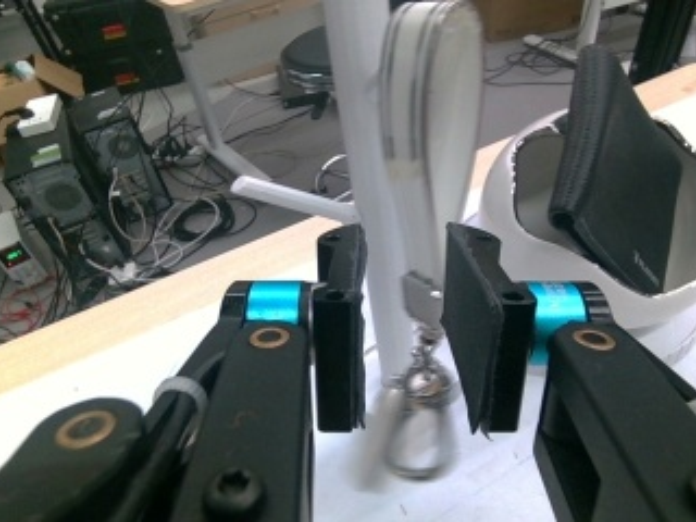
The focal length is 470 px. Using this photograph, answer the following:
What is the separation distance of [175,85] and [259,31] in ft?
3.154

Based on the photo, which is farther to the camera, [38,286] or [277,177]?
[277,177]

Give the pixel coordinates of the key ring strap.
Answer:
(431,120)

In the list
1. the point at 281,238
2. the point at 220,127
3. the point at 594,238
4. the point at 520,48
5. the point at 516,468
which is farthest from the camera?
the point at 520,48

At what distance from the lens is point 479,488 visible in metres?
0.235

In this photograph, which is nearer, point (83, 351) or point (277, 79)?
point (83, 351)

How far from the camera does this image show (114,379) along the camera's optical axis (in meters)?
0.316

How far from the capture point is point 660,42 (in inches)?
44.46

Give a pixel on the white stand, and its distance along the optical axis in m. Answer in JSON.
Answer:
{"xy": [364, 164], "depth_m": 0.166}

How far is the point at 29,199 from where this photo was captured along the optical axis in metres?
1.222

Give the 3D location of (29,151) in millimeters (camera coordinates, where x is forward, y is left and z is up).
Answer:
(1257, 835, 288)

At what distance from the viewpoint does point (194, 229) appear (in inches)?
60.13

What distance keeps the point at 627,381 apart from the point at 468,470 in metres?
0.203

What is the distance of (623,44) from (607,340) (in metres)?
2.560

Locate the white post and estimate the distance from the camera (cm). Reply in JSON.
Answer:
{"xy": [364, 131], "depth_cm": 15.8}

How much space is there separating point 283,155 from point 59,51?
1354mm

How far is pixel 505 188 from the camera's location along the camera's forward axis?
252 millimetres

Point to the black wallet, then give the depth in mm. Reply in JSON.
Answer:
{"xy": [616, 164], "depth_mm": 220}

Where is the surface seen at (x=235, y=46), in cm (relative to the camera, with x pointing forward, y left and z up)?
(162.6, 38.3, 73.5)

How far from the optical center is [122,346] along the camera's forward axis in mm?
336

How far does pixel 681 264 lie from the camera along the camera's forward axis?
24.7 centimetres
